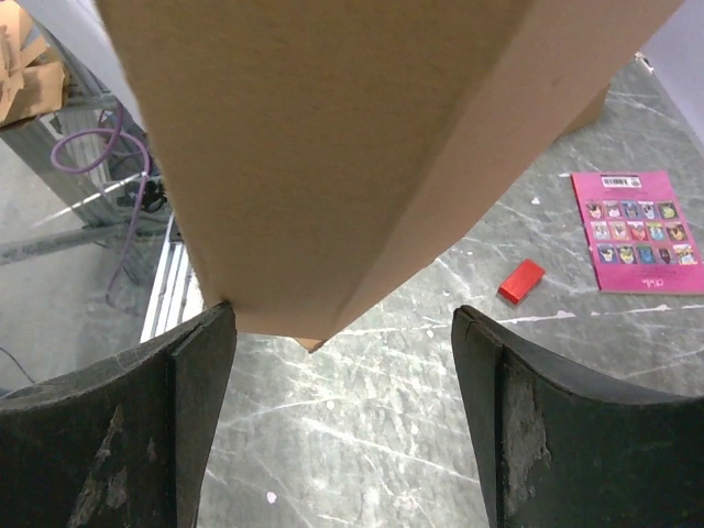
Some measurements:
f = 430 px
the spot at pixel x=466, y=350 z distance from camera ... 12.8 centimetres.
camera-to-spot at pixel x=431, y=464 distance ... 43.8 centimetres.
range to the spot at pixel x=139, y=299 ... 59.4 centimetres.
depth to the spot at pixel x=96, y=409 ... 6.6 centimetres.
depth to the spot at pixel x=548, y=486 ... 7.7 centimetres.
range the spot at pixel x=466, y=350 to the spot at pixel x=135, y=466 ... 8.9 centimetres.
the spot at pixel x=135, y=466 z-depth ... 7.9 centimetres.
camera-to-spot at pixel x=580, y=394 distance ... 6.7 centimetres.
